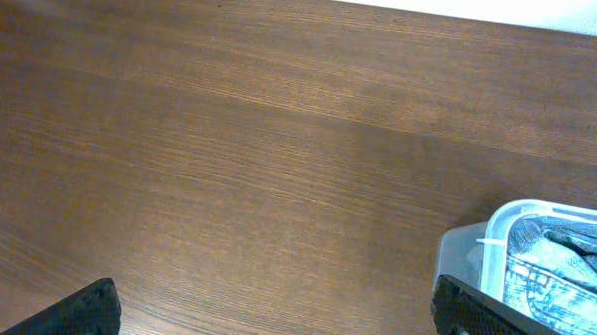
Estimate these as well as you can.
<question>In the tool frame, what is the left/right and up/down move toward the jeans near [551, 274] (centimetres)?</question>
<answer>Go 18.8 cm right and 8.3 cm down.</answer>
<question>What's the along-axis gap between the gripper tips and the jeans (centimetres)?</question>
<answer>I'd say 9.9 cm.</answer>
